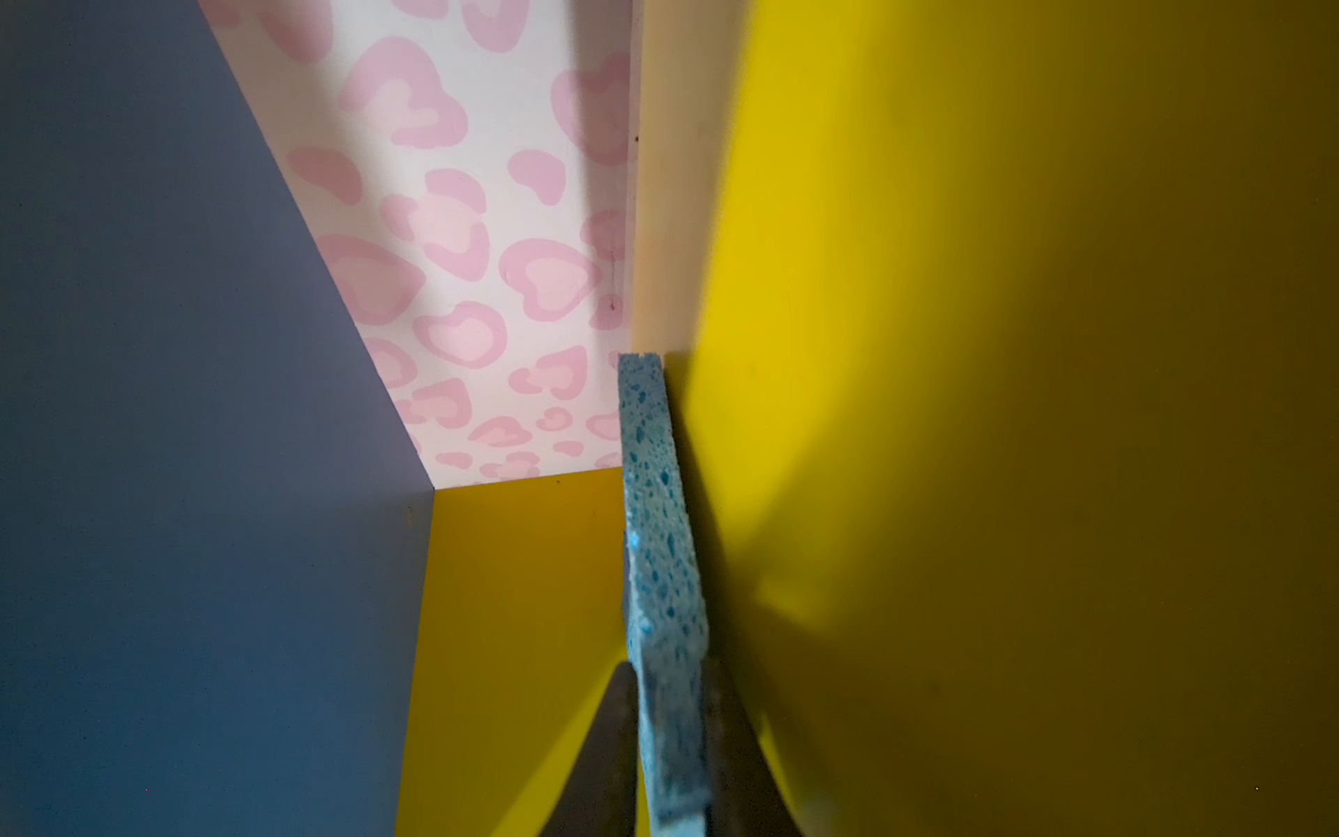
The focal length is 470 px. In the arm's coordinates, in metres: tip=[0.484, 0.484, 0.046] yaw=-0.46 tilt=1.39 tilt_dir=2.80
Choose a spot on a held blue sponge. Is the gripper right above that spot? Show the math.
Held blue sponge: pixel (663, 543)
Spot straight below the gripper: (749, 670)
Error right in the image ≈ -0.021 m
Error up in the image ≈ 0.015 m
Image right, in the arm's axes = (cos(yaw), sin(yaw)) = (cos(-0.46), sin(-0.46)) = (0.896, -0.444)
Image up, in the arm's axes = (-sin(yaw), cos(yaw)) = (0.444, 0.896)
Move = error right · image right + error up · image up = -0.021 · (0.896, -0.444) + 0.015 · (0.444, 0.896) = (-0.012, 0.023) m
New position = tip + move = (0.484, 0.484) + (-0.012, 0.023) = (0.472, 0.507) m
Distance to move = √((-0.012)² + 0.023²) = 0.026 m
Lined up (within 0.02 m)? 0.026 ≥ 0.02, so no
